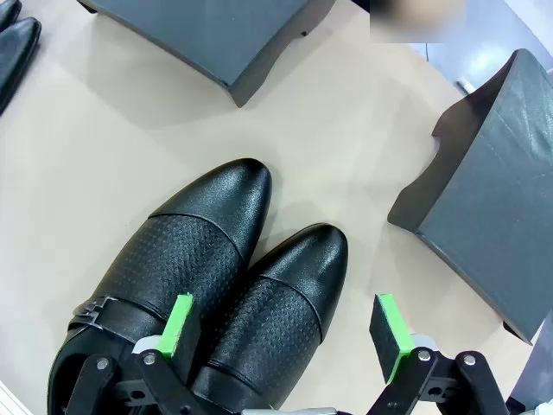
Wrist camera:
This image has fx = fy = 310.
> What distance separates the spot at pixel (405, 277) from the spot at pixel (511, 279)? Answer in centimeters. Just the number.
10.6
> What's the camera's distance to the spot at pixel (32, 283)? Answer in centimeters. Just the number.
21.9
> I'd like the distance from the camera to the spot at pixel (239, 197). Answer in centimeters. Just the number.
22.2
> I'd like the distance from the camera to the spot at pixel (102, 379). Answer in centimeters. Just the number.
7.9
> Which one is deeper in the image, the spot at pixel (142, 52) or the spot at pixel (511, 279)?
spot at pixel (142, 52)
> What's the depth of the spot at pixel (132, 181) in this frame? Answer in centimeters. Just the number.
25.0
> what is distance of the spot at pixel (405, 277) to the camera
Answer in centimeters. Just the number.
27.7
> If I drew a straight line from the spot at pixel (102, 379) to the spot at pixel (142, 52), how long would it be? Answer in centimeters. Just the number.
29.9
